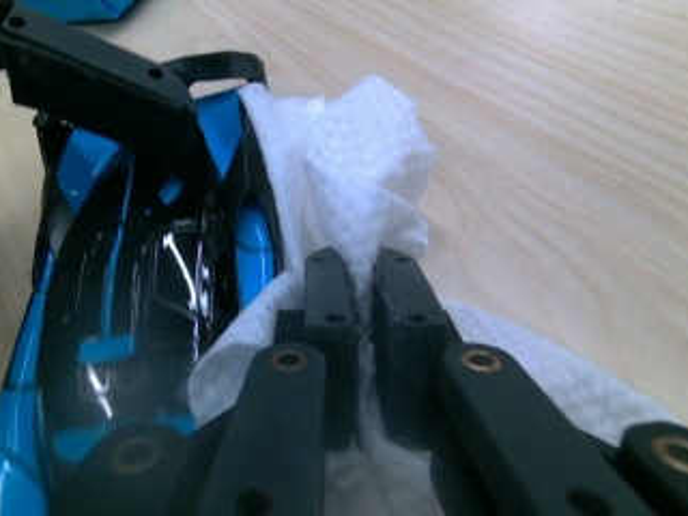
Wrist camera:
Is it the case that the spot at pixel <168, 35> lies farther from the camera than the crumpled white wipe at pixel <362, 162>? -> Yes.
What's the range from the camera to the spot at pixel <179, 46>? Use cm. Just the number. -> 19
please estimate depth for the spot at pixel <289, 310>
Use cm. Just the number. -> 8
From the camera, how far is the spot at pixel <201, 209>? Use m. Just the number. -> 0.10
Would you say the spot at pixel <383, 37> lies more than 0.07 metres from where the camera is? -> Yes.
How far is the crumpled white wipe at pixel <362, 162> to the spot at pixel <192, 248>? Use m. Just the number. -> 0.04
